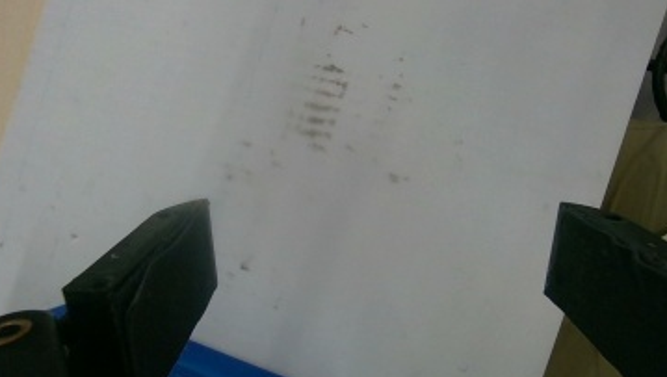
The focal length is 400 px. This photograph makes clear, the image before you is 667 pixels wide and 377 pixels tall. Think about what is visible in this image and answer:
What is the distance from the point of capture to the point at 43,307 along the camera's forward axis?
13.97 inches

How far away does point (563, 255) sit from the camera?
89mm

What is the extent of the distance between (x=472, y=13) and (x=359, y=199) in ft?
0.58

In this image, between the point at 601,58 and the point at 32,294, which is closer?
the point at 601,58

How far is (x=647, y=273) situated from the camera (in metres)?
0.07

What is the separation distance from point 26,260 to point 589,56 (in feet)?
1.67

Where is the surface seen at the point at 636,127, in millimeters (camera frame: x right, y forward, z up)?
(340, 444, 69)

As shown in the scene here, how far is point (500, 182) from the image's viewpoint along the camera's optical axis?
0.32m

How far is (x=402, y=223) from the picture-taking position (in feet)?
1.07

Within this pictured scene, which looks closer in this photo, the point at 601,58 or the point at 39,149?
the point at 601,58

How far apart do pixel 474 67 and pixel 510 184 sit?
0.325 ft

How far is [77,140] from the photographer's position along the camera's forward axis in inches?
13.96

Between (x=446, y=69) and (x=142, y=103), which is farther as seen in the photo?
(x=142, y=103)

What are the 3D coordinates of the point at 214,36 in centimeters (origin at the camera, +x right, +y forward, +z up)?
(-10.2, 34.5, 13.0)

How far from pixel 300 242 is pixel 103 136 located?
0.645 ft

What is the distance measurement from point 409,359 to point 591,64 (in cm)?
27.9

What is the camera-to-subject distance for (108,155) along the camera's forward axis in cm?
35.2

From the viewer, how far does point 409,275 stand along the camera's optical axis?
0.33 meters

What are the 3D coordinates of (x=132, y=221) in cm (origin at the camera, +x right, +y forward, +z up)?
(-17.4, 34.9, -2.9)

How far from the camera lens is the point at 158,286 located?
0.07 m

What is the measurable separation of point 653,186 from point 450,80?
27.4 centimetres
